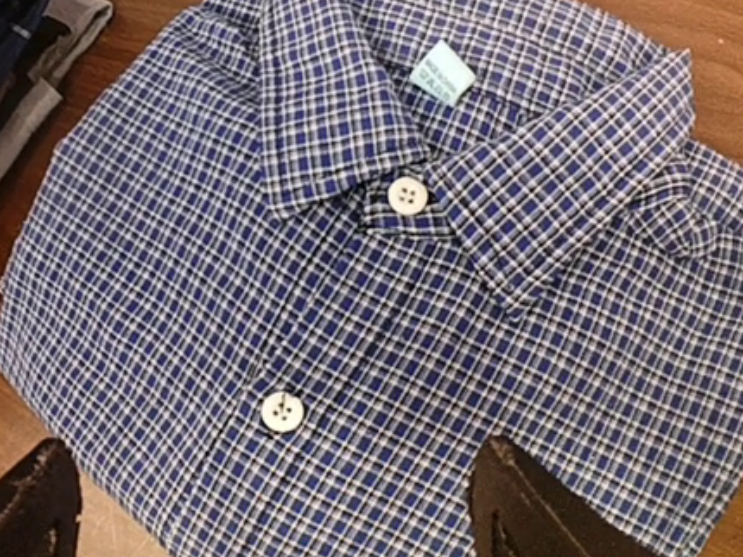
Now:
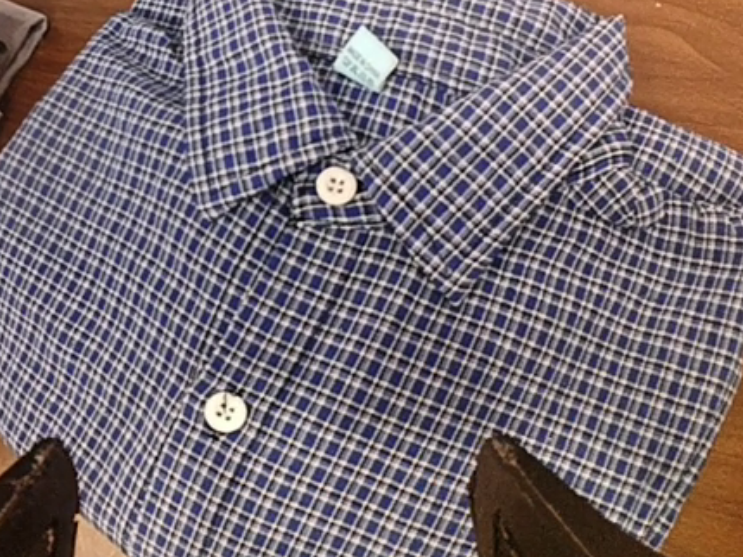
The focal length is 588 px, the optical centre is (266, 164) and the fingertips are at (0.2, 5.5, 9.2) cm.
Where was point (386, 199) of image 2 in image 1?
[456, 213]
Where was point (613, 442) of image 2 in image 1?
[652, 465]
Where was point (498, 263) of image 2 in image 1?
[557, 283]
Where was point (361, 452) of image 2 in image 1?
[413, 459]
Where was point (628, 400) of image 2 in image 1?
[669, 425]
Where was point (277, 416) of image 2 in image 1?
[333, 418]
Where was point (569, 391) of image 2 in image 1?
[614, 413]
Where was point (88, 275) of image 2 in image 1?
[149, 267]
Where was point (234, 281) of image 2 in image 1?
[300, 282]
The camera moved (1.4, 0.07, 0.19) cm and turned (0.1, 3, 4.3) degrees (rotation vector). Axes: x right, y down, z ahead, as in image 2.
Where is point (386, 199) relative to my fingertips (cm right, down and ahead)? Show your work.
Same point in image 1: (456, 213)
Lens distortion: too large to triangulate
Depth ~ 17.1 cm
Right of the camera = (x - centre x) * depth / focal length = (386 - 266) * 17.1 / 588 = 3.5 cm
Down from the camera = (y - centre y) * depth / focal length = (199 - 164) * 17.1 / 588 = 1.0 cm
Offset = (right, down, depth) - fingertips = (3.5, 1.0, 17.1) - (0.2, 5.5, 9.2) = (3.3, -4.5, 7.9) cm
Between the fingers? no
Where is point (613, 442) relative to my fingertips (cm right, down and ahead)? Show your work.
Same point in image 1: (652, 465)
Lens distortion: too large to triangulate
Depth ~ 13.7 cm
Right of the camera ~ 10.2 cm
Down from the camera ~ 8.1 cm
Offset = (right, down, depth) - fingertips = (10.2, 8.1, 13.7) - (0.2, 5.5, 9.2) = (10.0, 2.6, 4.5) cm
Between the fingers? no
